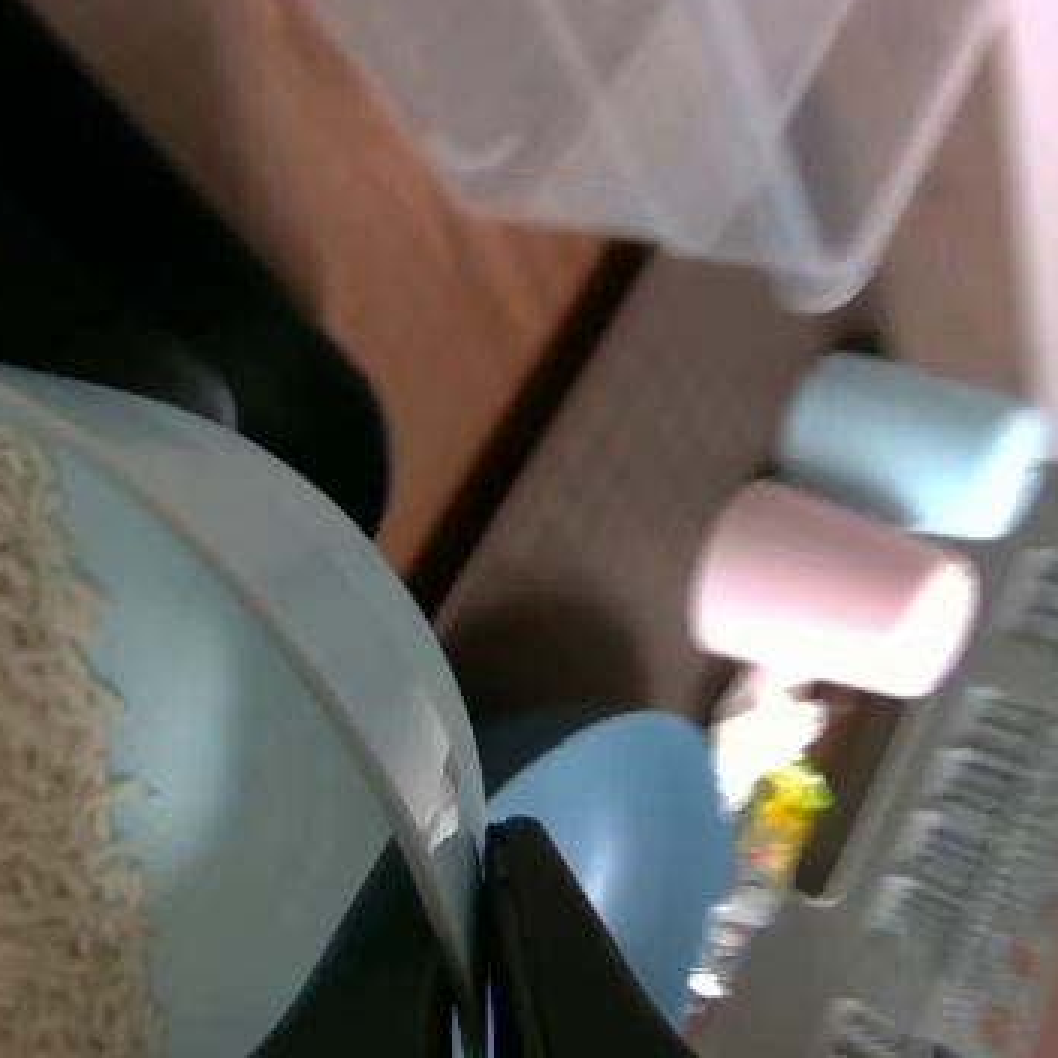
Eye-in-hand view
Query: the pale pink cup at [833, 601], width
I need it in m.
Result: Something like 0.066 m.
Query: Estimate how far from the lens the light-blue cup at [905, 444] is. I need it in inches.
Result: Close to 15.2 in.
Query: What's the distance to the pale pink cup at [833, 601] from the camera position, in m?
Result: It's 0.359 m away.
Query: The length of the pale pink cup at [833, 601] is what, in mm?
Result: Around 103 mm, longest side.
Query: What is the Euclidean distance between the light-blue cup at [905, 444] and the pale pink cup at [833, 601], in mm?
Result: They're about 75 mm apart.
